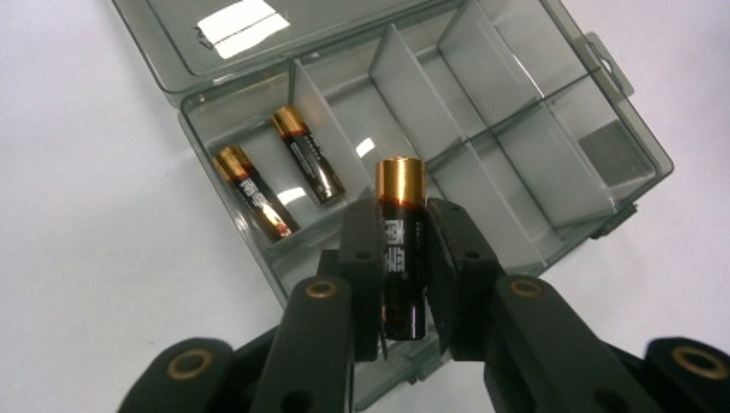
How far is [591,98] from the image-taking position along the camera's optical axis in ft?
0.662

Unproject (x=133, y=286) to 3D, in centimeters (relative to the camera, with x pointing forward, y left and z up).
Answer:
(15.5, 9.7, -3.3)

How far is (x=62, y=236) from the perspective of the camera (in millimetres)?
153

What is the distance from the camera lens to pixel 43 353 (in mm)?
143

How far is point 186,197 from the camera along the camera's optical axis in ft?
0.552

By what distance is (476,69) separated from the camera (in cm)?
20.1

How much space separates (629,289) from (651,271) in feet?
0.071

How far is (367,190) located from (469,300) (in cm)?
8.4

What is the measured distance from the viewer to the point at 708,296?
0.227 meters

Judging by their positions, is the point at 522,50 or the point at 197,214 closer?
the point at 197,214

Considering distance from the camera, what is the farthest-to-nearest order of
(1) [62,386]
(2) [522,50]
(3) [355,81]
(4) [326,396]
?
(2) [522,50], (3) [355,81], (1) [62,386], (4) [326,396]

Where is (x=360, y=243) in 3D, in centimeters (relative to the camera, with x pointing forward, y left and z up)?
(7.9, 0.1, -0.8)

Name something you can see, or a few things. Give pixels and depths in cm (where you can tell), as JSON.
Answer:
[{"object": "smoky clear plastic organiser box", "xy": [551, 198]}, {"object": "battery", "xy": [402, 250], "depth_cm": 9.3}]

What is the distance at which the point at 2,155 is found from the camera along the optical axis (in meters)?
0.155

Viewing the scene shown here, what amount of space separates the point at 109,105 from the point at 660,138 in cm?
32.4

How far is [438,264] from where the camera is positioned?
83 millimetres

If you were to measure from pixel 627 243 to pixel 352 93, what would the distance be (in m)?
0.184

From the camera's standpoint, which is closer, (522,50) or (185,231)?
(185,231)
